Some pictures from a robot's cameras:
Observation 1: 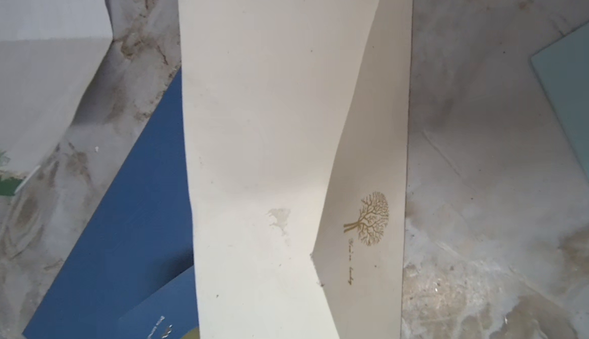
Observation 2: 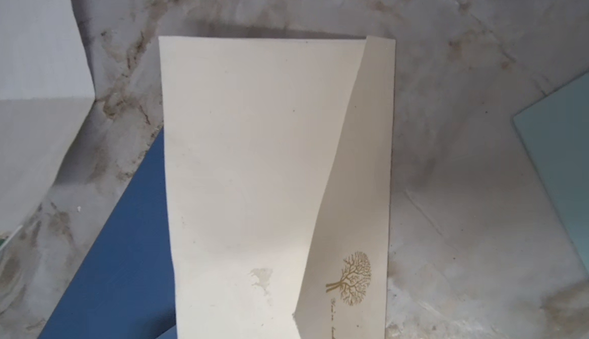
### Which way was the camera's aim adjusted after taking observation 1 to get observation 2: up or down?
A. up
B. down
A

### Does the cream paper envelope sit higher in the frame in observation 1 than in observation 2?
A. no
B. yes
B

